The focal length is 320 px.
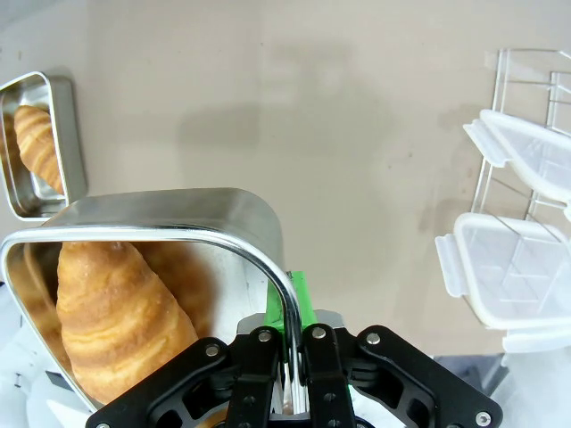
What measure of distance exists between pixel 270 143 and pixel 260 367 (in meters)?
0.276

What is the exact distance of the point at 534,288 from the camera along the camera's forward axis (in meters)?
0.259

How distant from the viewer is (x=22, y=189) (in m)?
0.347

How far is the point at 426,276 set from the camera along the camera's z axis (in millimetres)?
389

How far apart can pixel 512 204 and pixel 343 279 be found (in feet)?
0.790

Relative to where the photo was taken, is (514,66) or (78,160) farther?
(78,160)

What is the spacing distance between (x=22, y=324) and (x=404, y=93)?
2.528 feet

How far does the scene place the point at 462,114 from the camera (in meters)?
0.308

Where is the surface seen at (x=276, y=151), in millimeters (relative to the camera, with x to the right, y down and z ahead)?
(-10, -74, 339)

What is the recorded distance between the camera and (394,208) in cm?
35.6

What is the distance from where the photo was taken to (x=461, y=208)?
350mm

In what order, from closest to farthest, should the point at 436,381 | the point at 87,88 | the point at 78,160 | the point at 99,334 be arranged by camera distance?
the point at 436,381 → the point at 99,334 → the point at 87,88 → the point at 78,160

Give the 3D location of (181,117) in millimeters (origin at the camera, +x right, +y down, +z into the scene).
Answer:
(-113, -112, 329)

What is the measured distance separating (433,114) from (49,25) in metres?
0.485

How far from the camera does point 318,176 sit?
34.8cm

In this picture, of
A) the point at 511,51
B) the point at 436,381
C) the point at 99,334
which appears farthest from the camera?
the point at 511,51

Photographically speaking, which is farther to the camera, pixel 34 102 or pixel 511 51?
pixel 34 102

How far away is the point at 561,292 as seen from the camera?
0.254 meters

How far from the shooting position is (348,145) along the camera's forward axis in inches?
13.08

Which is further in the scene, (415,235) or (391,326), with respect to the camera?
(391,326)

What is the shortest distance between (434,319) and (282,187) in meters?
0.287

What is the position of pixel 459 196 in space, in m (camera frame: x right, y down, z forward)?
(0.205, -0.029, 0.345)

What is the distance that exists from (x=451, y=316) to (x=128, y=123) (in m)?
0.497
